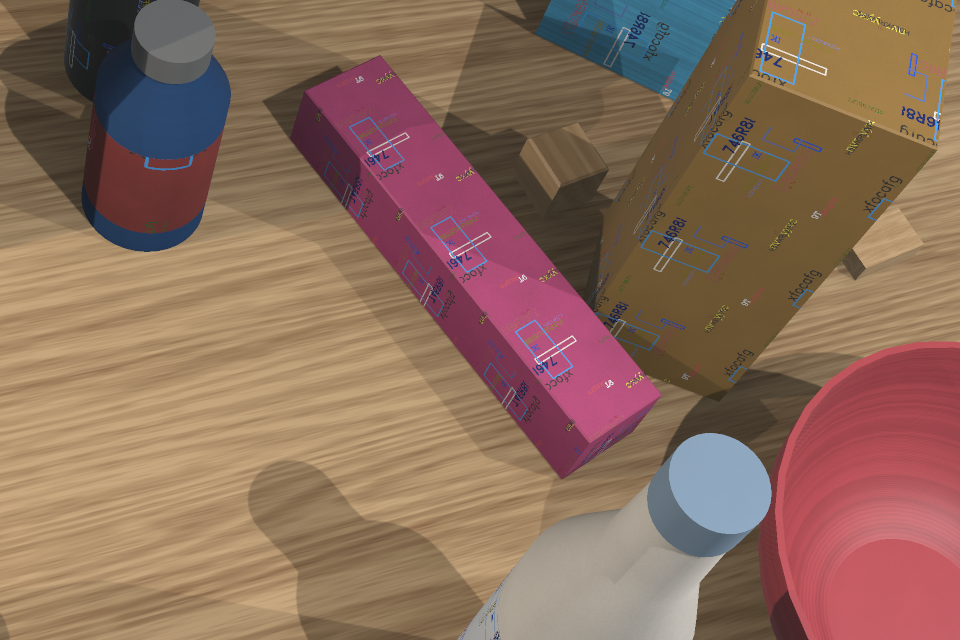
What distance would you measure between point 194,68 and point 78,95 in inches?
5.27

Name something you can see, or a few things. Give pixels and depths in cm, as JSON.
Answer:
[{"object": "box", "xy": [766, 178], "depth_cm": 62.8}]

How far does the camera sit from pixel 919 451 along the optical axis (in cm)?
74.4

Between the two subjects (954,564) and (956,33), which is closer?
(954,564)

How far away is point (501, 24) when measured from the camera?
2.735 feet

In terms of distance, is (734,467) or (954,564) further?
(954,564)

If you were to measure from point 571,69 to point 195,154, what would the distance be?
0.235 metres

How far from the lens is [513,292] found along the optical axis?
71.2cm

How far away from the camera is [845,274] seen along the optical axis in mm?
815

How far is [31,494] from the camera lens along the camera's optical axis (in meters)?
0.653

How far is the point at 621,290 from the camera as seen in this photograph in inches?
27.86

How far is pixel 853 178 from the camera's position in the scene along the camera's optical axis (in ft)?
2.021

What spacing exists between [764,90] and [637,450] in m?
0.201

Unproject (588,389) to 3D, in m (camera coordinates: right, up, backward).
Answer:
(0.045, -0.029, -0.699)

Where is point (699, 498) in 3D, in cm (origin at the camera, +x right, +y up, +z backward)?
(5.9, -4.8, -46.0)

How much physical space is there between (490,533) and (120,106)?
22.5cm

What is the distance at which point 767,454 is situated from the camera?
75.3cm
